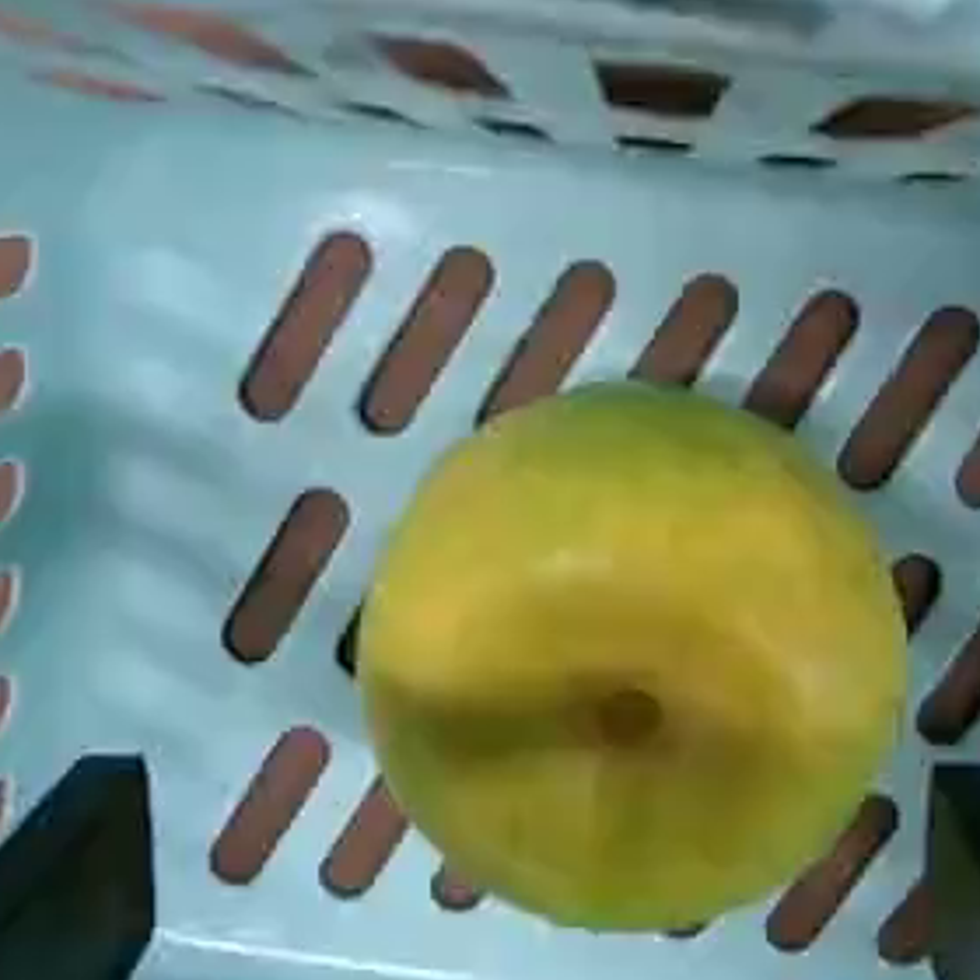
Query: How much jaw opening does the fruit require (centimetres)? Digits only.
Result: 7.6
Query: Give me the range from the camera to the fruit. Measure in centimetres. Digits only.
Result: 18.0
